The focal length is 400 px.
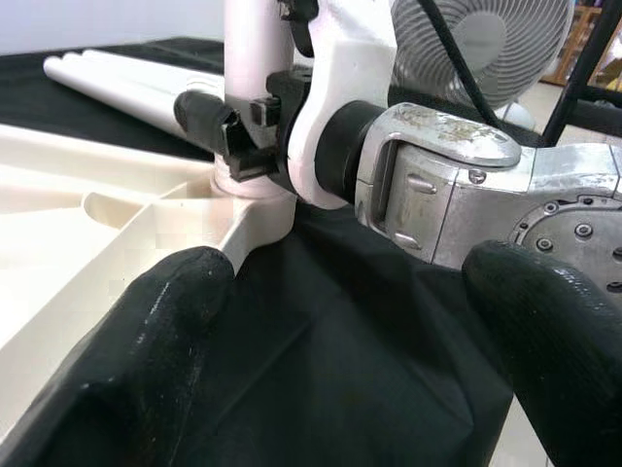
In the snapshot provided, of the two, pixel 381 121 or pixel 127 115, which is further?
pixel 127 115

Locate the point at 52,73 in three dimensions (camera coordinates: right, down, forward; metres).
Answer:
(-0.302, -0.183, 0.450)

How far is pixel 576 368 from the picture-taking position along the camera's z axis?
0.207 ft

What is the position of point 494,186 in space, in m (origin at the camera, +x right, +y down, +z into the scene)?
(0.064, -0.016, 0.141)

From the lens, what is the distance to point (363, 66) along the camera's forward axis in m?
0.18

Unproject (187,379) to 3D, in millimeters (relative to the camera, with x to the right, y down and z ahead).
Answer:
(-23, 26, 70)

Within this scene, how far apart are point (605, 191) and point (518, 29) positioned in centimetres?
50.0

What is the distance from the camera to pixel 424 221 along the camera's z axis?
15.8cm

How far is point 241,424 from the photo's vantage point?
154mm

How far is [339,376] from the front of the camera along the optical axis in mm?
172

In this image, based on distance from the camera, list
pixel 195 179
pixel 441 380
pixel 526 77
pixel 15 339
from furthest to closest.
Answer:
1. pixel 526 77
2. pixel 195 179
3. pixel 441 380
4. pixel 15 339

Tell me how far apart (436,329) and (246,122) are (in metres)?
0.14

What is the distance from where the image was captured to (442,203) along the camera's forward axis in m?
0.15

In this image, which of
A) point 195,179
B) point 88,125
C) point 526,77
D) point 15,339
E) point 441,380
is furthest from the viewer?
point 526,77

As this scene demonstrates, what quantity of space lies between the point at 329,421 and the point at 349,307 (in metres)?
0.06

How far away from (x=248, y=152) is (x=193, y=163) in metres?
0.06

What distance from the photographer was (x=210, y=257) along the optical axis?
9.0 centimetres

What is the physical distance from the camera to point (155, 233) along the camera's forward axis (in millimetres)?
214

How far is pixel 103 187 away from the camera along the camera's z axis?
0.26 meters

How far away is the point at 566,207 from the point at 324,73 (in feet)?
0.35

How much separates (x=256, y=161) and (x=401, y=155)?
0.268ft

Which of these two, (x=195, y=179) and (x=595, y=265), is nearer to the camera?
(x=595, y=265)

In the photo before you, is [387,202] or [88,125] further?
[88,125]
